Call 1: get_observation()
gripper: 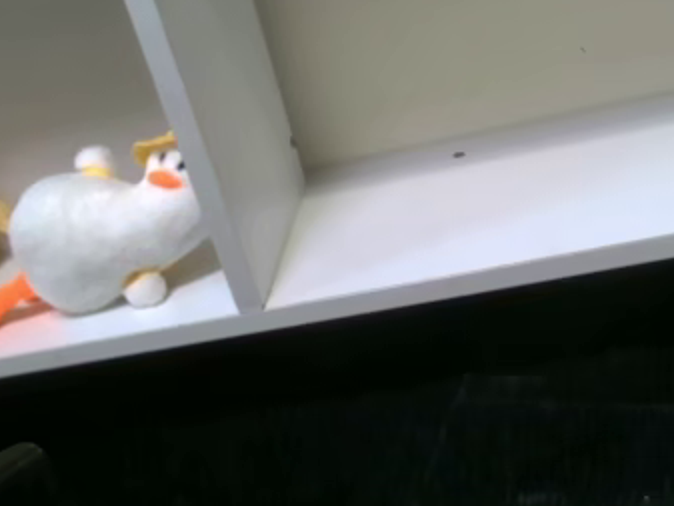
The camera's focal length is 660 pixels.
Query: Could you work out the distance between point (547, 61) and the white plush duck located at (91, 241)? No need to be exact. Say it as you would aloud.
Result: Thirty-three centimetres.
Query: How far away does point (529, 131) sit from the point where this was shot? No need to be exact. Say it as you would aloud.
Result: Forty-seven centimetres.
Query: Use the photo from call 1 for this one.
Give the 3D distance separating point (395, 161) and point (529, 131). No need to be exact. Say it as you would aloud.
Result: Ten centimetres.
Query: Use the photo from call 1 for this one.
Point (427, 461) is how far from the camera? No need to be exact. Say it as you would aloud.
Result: Thirty-three centimetres.
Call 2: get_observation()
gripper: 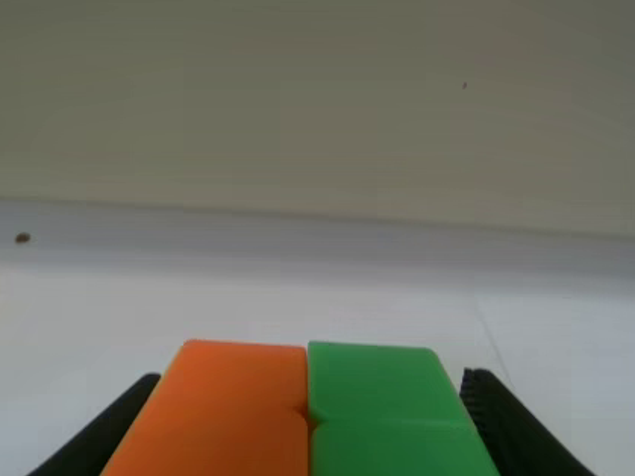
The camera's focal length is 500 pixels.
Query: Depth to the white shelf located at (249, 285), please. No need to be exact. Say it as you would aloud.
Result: Twenty-eight centimetres.
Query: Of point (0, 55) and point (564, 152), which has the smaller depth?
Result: Point (0, 55).
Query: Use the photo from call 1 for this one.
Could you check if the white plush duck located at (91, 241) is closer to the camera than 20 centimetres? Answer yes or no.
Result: No.
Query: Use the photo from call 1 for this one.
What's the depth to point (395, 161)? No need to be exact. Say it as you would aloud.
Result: Forty-seven centimetres.
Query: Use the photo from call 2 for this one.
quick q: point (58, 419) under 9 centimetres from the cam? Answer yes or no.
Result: No.
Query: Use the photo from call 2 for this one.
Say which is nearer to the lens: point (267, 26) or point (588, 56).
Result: Point (267, 26).
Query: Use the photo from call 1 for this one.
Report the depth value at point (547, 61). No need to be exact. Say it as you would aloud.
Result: Forty-six centimetres.
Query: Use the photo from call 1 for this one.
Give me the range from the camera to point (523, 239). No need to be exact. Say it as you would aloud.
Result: Thirty-two centimetres.
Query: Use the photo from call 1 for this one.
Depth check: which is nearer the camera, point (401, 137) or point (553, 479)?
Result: Point (553, 479).
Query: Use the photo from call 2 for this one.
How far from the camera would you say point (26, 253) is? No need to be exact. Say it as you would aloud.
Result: Twenty-seven centimetres.
